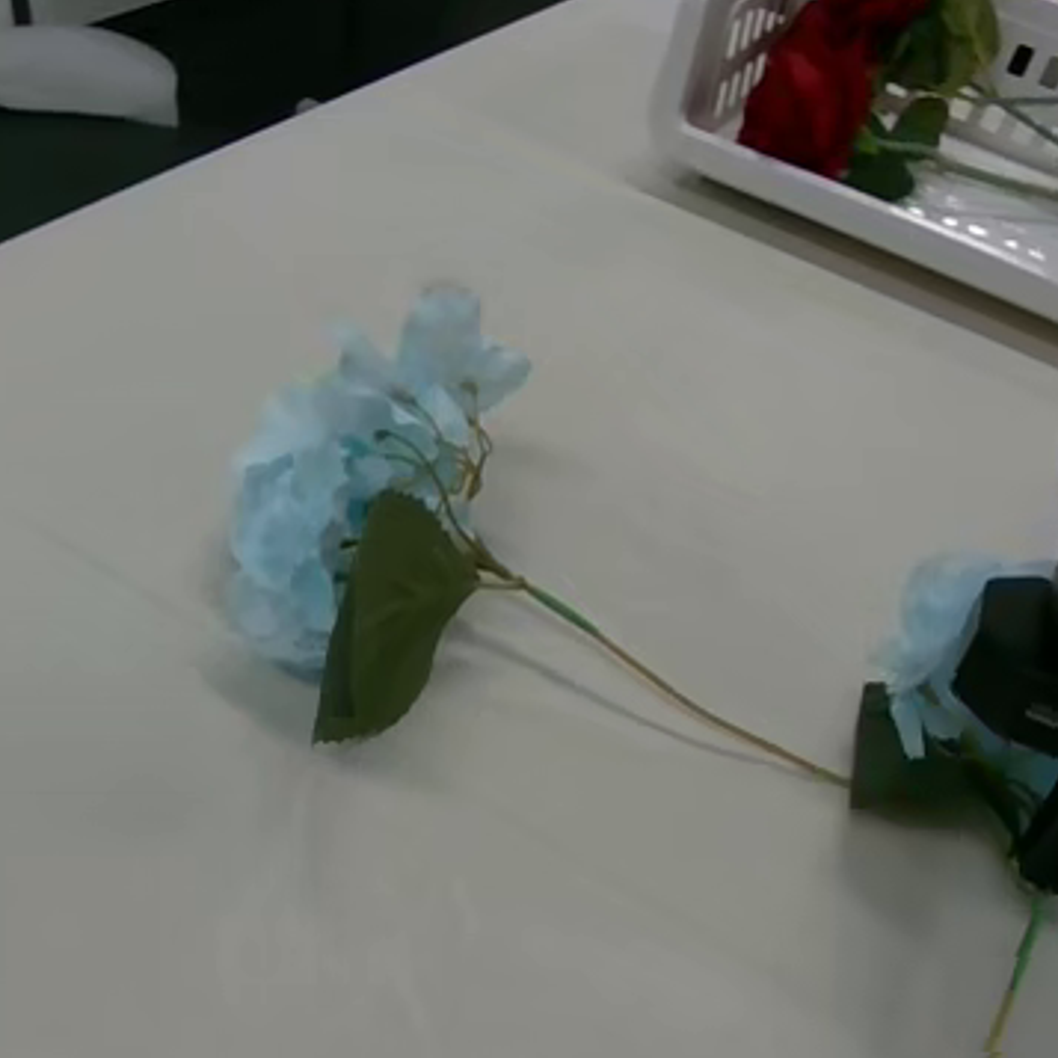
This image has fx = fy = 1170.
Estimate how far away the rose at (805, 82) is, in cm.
72.3
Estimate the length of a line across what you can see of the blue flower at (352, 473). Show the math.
True size ≈ 14.7 cm
Edges: (229, 612), (481, 329)
Apparent size = √((481 − 229)² + (612 − 329)²) = 379 px
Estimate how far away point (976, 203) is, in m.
0.81
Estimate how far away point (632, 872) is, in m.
0.40
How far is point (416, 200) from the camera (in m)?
0.69
